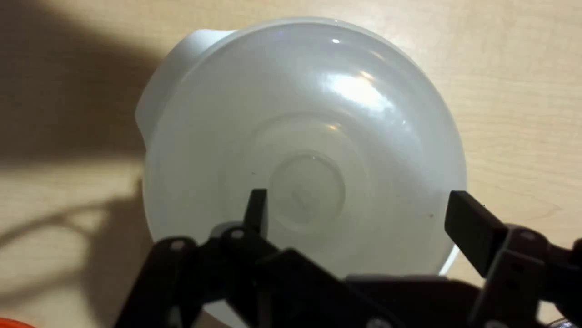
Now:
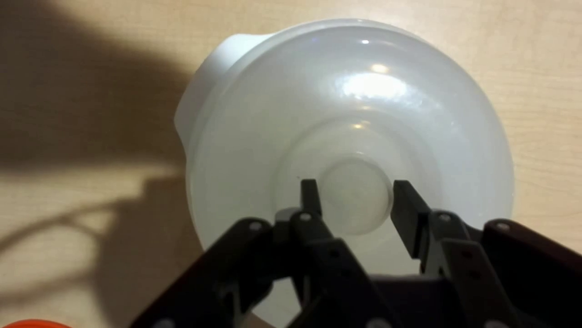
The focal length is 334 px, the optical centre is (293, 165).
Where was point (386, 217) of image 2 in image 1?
[338, 216]
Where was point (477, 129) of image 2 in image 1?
[429, 131]
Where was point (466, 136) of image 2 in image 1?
[418, 137]
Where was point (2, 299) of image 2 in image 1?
out of view
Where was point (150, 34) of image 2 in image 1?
[118, 28]
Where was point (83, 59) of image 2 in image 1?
[49, 52]
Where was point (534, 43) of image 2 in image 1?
[502, 48]
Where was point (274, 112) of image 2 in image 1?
[226, 109]
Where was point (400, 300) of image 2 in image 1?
on the gripper
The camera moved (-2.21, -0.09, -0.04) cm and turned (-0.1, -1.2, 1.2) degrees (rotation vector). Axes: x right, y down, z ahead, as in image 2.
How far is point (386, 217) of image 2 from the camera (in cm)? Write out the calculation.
In image 1: (338, 216)
Lens distortion: small
Corrected for the turn = (338, 216) rotated by (0.1, 1.2, -1.2) degrees = (346, 215)
Parallax in x = 346 - 386 = -40 px
Pixels from centre = 346 - 293 = 53 px
Depth = (focal length * move right - pixels from centre * move ahead) / parallax = (334 * (-2.21) - 53 * (-0.04)) / (-40) = (-738.14 - (-2.12)) / (-40) = -736.02 / (-40) = 18.4 cm
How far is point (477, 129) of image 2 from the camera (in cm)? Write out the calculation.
In image 1: (429, 131)
Lens distortion: small
Corrected for the turn = (429, 131) rotated by (0.1, 1.2, -1.2) degrees = (436, 127)
Parallax in x = 436 - 477 = -41 px
Pixels from centre = 436 - 293 = 143 px
Depth = (focal length * move right - pixels from centre * move ahead) / parallax = (334 * (-2.21) - 143 * (-0.04)) / (-41) = (-738.14 - (-5.72)) / (-41) = -732.42 / (-41) = 17.9 cm
